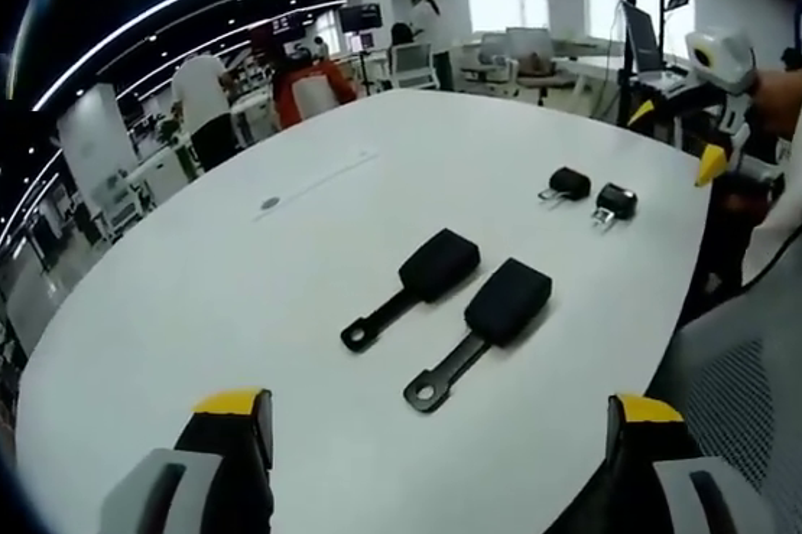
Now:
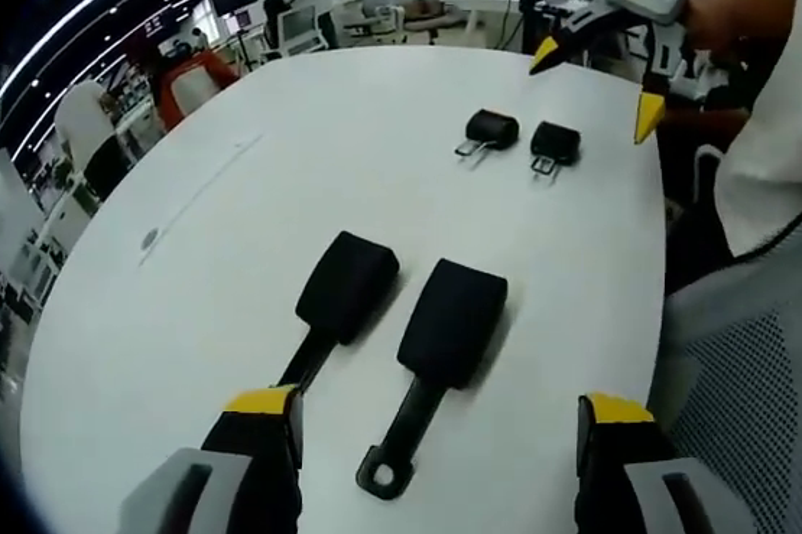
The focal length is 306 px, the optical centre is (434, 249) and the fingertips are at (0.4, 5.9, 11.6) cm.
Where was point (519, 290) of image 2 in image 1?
[562, 293]
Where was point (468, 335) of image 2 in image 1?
[517, 306]
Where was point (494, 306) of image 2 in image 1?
[540, 294]
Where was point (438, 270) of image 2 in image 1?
[506, 265]
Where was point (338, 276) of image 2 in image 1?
[436, 255]
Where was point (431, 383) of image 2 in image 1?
[481, 338]
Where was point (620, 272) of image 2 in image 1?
[644, 300]
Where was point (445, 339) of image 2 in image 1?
[499, 310]
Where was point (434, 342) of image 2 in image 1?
[490, 310]
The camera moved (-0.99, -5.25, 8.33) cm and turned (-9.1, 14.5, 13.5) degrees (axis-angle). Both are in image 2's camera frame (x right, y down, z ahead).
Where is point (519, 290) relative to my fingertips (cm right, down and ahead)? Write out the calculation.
Match in image 1: (562, 293)
Lens distortion: small
Corrected for the turn = (562, 293) rotated by (9.1, -14.5, -13.5) degrees = (479, 223)
Shift in y = 223 - 290 = -67 px
Pixels from centre = 223 - 249 = -26 px
Depth = (focal length * move down - pixels from centre * move ahead) / shift = (306 * (-5.25) - (-26) * 8.33) / (-67) = (-1606.5 - (-216.58)) / (-67) = -1389.92 / (-67) = 20.7 cm
Right of the camera ≈ 5.9 cm
Down from the camera ≈ 2.9 cm
From the fingertips = (right, down, depth) - fingertips = (5.9, 2.9, 20.7) - (0.4, 5.9, 11.6) = (5.5, -3.0, 9.1) cm
Between the fingers? no
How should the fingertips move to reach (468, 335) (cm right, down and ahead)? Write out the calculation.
Match in image 1: (517, 306)
Lens distortion: small
Corrected for the turn = (517, 306) rotated by (9.1, -14.5, -13.5) degrees = (442, 245)
Shift in y = 245 - 335 = -90 px
Pixels from centre = 245 - 249 = -4 px
Depth = (focal length * move down - pixels from centre * move ahead) / shift = (306 * (-5.25) - (-4) * 8.33) / (-90) = (-1606.5 - (-33.32)) / (-90) = -1573.18 / (-90) = 17.5 cm
Right of the camera ≈ 2.0 cm
Down from the camera ≈ 5.1 cm
From the fingertips = (right, down, depth) - fingertips = (2.0, 5.1, 17.5) - (0.4, 5.9, 11.6) = (1.6, -0.8, 5.9) cm
Between the fingers? no
